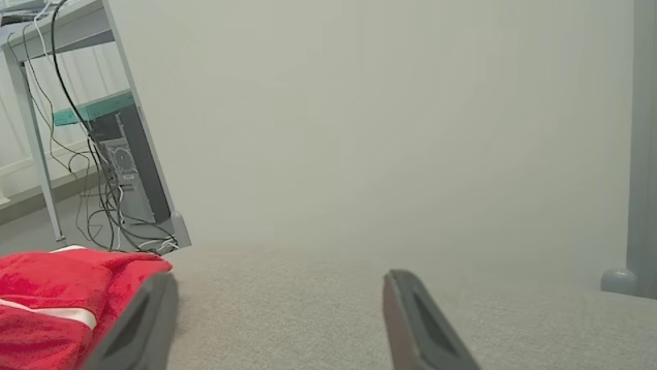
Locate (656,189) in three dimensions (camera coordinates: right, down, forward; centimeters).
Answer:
(34.3, 0.5, 57.5)

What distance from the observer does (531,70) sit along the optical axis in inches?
23.64

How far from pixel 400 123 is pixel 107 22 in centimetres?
71.8

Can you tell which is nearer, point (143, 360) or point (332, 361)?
point (143, 360)

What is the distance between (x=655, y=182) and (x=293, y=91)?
489 mm

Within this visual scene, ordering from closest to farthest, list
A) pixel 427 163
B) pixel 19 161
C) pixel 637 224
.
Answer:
pixel 637 224, pixel 427 163, pixel 19 161

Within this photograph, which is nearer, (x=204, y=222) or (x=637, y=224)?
(x=637, y=224)

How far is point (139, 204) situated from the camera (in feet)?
5.317

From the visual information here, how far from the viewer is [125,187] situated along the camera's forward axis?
161.0cm

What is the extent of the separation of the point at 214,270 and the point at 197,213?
1.951ft

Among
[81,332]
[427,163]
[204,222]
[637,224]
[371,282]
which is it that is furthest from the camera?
[204,222]

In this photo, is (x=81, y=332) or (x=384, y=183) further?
(x=384, y=183)

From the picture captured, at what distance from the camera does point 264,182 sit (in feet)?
3.083

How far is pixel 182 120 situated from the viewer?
101.6cm

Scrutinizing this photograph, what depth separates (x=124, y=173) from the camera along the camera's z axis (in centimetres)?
158.3

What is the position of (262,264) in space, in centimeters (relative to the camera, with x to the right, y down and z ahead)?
(-7.0, 8.3, 53.4)

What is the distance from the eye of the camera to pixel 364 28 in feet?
2.302

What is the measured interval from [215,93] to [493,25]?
506 millimetres

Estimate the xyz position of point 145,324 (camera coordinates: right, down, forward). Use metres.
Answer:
(-0.033, 0.025, 0.089)

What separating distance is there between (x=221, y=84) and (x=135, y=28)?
252mm

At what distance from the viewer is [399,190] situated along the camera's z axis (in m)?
0.769

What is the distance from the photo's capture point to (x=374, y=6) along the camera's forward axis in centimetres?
68.1

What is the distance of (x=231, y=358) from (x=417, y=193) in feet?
1.458
